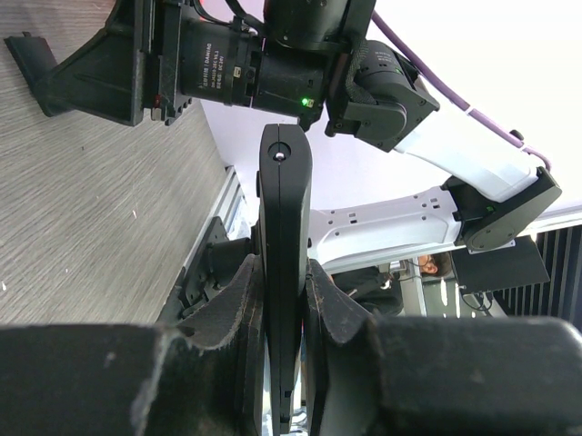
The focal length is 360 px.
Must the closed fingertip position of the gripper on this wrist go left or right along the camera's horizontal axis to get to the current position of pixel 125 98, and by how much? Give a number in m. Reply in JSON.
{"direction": "left", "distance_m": 0.119}

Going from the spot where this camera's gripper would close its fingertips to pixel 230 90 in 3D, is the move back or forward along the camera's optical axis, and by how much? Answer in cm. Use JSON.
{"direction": "forward", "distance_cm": 12.2}

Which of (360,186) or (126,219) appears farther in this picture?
(360,186)

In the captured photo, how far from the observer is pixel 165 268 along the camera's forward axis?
1.314ft

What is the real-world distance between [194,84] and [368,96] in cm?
13.4

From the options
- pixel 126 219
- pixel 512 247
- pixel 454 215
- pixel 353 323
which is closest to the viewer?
pixel 353 323

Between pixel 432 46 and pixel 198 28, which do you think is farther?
pixel 432 46

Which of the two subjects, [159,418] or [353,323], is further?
[353,323]

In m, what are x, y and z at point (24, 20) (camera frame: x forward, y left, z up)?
(0.270, 0.205, 0.153)

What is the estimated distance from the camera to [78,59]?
0.248 m

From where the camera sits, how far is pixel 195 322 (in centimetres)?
7.8

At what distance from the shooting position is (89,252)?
0.937 ft

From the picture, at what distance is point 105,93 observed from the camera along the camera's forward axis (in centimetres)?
25.8

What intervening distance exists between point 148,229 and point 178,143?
0.590 ft

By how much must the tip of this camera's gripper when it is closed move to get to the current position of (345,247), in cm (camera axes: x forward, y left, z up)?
(30.9, -7.1, -1.7)

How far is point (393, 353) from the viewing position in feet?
0.109

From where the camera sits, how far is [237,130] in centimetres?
72.3

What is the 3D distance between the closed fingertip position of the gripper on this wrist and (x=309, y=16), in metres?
0.174

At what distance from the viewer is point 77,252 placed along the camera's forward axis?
0.272 metres

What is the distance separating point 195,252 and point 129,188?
14.8 centimetres

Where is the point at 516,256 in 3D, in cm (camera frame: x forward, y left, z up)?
(92.7, -58.7, -9.6)

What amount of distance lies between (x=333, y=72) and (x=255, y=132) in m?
0.473

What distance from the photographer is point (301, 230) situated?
90mm

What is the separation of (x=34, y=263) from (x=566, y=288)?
422.3 cm

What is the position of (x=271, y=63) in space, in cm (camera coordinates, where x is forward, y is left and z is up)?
(26.6, 1.5, 11.7)

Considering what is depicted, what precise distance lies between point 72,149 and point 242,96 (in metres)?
0.148

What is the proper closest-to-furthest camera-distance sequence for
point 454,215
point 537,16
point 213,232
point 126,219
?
point 126,219, point 454,215, point 213,232, point 537,16
